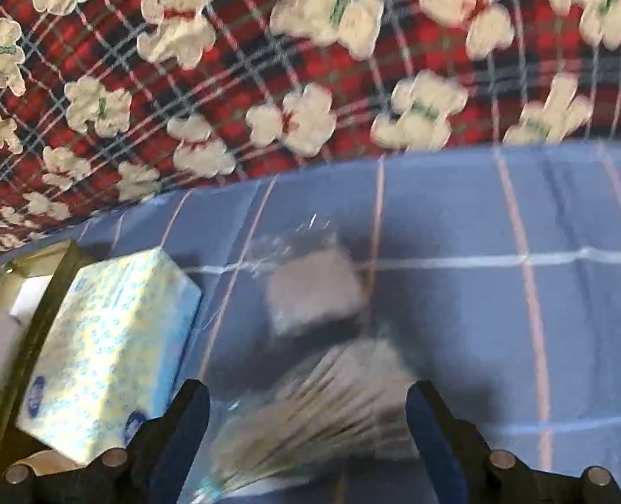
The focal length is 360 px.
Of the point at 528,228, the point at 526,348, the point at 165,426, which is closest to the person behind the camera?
the point at 165,426

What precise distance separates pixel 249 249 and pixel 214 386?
102mm

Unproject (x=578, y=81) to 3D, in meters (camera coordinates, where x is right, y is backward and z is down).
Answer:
(0.192, -0.185, -0.130)

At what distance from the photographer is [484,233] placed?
7.82 inches

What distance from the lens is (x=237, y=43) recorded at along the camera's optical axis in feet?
0.711

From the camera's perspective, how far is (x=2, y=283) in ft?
1.089

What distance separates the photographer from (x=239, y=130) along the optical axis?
11.17 inches

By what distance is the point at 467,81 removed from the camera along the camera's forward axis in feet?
0.717

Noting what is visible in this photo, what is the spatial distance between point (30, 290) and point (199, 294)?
11.44 inches

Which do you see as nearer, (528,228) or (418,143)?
(528,228)

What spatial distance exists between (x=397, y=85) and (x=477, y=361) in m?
0.191

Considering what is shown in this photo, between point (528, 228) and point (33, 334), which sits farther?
point (33, 334)

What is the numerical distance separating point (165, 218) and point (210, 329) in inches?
5.92

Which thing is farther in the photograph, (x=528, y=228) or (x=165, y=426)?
(x=528, y=228)

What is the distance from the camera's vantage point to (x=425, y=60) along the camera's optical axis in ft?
0.705

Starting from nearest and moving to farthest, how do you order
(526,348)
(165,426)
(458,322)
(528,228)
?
1. (165,426)
2. (526,348)
3. (458,322)
4. (528,228)

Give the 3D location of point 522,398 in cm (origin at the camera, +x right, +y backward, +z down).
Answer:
(9.6, -13.2, 6.3)

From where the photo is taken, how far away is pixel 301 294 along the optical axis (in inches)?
8.03

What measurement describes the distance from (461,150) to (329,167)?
4.18 inches

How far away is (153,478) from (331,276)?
154mm

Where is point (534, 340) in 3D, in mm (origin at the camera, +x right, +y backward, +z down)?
(109, -147, 40)

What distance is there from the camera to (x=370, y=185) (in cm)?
25.7

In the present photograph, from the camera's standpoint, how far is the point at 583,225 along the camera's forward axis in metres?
0.175
